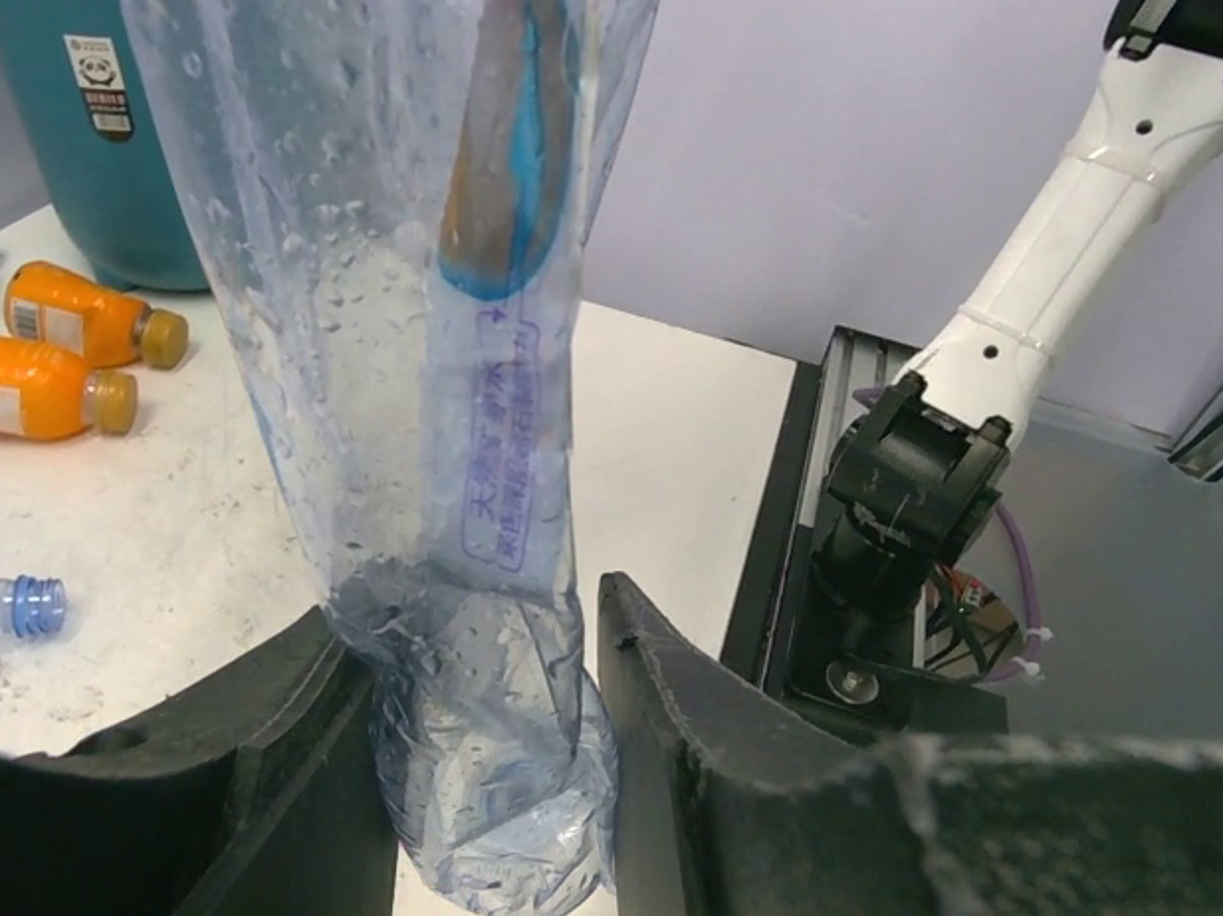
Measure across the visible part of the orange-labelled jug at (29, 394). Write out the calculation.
Physical size: about 6.0 cm
Edges: (23, 435), (39, 343)
Size in pixels = sqrt((39 - 23)^2 + (435 - 343)^2) = 93 px
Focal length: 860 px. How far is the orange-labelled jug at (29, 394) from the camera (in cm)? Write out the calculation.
Depth = focal length * physical size / size in pixels = 860 * 6.0 / 93 = 55.5 cm
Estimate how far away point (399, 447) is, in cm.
9.3
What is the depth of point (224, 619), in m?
0.48
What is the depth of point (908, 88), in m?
0.63
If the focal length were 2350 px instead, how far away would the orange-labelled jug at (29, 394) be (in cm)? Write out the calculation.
Depth = focal length * physical size / size in pixels = 2350 * 6.0 / 93 = 151.6 cm
